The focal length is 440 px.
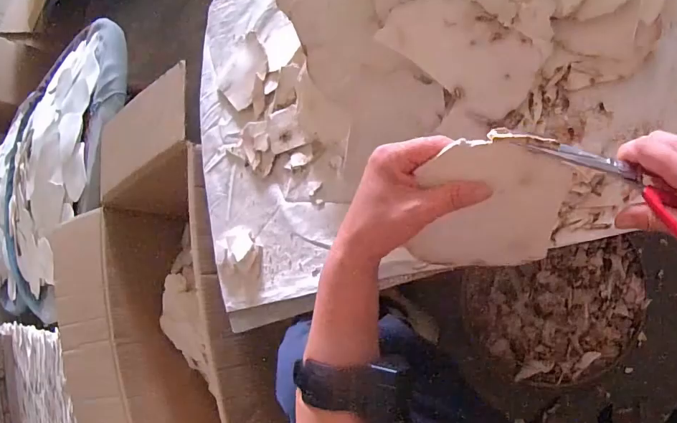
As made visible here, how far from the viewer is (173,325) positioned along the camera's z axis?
0.96 m

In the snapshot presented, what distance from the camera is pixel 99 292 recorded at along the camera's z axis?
889 millimetres

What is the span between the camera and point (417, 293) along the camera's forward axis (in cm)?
73.6

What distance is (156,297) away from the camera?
0.97 meters

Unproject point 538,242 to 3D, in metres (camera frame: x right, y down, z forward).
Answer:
(0.157, 0.022, 0.323)

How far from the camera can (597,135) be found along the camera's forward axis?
393mm

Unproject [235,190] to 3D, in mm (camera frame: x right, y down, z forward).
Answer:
(-159, -34, 660)

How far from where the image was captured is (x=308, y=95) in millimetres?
562

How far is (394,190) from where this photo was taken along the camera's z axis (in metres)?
0.30

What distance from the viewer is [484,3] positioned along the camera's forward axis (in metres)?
0.37

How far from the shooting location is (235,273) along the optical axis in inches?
24.71

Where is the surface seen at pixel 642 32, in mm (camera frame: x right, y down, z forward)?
(283, -197, 340)

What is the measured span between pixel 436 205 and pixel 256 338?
45.6 cm
